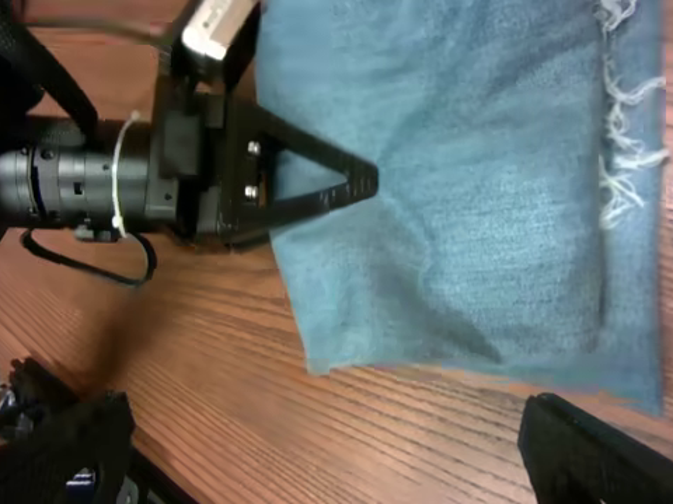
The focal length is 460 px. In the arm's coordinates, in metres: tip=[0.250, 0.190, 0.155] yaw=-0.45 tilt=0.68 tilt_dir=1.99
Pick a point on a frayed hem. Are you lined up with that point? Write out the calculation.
Frayed hem: at (617, 156)
Where the gripper would land if it went straight down: (486, 320)
Error right in the image ≈ 0.055 m
Error up in the image ≈ 0.078 m
Image right, in the arm's axes = (cos(yaw), sin(yaw)) = (cos(-0.45), sin(-0.45)) = (0.900, -0.435)
Image up, in the arm's axes = (-sin(yaw), cos(yaw)) = (0.435, 0.900)
Move = error right · image right + error up · image up = 0.055 · (0.900, -0.435) + 0.078 · (0.435, 0.900) = (0.083, 0.046) m
Target = tip + move = (0.250, 0.190) + (0.083, 0.046) = (0.333, 0.236) m
Distance to move = √(0.083² + 0.046²) = 0.095 m
Lined up (within 0.02 m)? 0.095 ≥ 0.02, so no
